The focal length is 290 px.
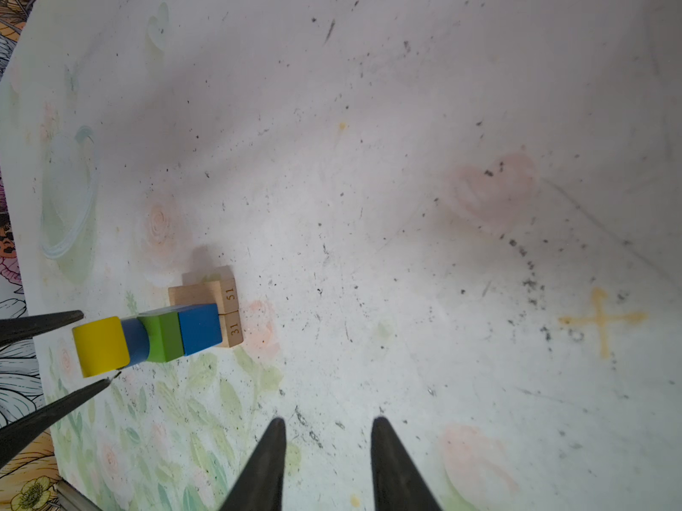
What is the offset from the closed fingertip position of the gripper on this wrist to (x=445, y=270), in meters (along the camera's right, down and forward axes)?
(0.058, -0.047, 0.057)

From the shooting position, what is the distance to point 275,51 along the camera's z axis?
191 millimetres

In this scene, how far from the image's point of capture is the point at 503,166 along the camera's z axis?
5.25 inches

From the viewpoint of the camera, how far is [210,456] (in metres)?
0.26

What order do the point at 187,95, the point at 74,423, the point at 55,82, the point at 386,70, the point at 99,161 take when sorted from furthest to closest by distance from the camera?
the point at 74,423 > the point at 55,82 > the point at 99,161 > the point at 187,95 > the point at 386,70

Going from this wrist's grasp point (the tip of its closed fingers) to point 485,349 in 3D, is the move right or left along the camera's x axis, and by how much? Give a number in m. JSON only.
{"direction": "right", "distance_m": 0.076}

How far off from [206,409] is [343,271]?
200 millimetres

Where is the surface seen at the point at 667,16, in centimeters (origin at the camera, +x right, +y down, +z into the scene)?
(11.1, -7.6, 10.8)

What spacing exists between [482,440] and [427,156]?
137 millimetres

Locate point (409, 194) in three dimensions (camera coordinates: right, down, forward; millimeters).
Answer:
(36, -29, 154)

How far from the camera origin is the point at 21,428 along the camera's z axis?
131 millimetres

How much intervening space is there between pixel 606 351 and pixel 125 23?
1.395 feet

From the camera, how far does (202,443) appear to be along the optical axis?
26.9 centimetres

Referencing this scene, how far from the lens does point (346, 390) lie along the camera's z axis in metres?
0.18

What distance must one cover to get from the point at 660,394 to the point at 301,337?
0.17 metres

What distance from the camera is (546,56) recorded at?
0.12m

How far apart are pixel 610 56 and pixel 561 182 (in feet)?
0.14

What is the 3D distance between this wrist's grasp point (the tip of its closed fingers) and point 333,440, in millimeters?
118

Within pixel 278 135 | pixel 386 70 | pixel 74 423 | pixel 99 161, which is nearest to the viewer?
pixel 386 70

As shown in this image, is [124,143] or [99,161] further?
[99,161]

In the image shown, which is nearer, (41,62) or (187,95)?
(187,95)

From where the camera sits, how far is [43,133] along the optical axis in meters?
0.41

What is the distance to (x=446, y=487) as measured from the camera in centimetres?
15.5

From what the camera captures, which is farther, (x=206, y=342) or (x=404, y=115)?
(x=206, y=342)

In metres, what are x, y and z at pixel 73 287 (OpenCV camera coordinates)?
(-0.395, 0.045, 0.403)

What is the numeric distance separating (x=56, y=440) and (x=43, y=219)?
420mm

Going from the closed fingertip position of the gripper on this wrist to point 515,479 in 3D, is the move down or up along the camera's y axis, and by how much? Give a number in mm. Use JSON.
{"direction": "down", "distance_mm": 47}
